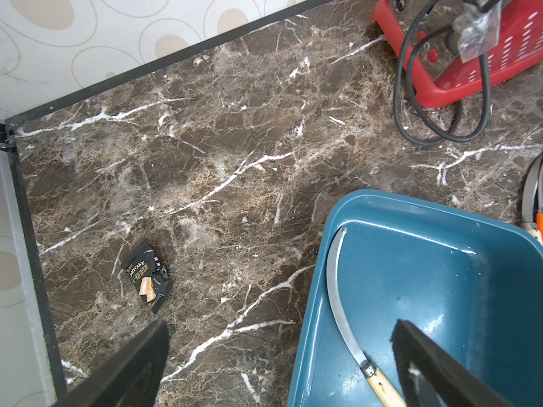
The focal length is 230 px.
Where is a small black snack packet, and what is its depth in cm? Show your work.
Pixel: (142, 263)
Opposite edges: (132, 251), (165, 300)
Span in the image = sqrt((165 - 132)^2 + (300 - 251)^2) = 59 px
Real span ≈ 7.8 cm
Distance = focal length * real span / span in the image = 230 * 7.8 / 59 = 30.4 cm
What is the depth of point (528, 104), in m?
0.347
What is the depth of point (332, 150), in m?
0.341
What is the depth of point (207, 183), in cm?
33.7
